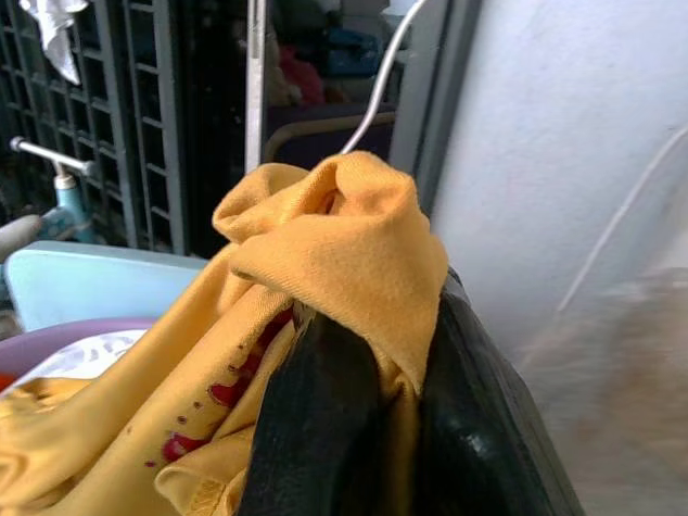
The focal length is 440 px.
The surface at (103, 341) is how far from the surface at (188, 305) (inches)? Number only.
15.7
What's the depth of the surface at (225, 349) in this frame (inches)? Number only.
3.5
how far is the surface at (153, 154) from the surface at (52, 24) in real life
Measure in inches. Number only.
16.8
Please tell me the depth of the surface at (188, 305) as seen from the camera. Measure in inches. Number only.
4.4
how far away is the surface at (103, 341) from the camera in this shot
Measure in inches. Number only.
17.5
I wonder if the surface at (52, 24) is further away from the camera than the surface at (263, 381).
yes
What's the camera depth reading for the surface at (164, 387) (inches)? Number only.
3.9
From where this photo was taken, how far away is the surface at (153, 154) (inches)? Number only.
50.4
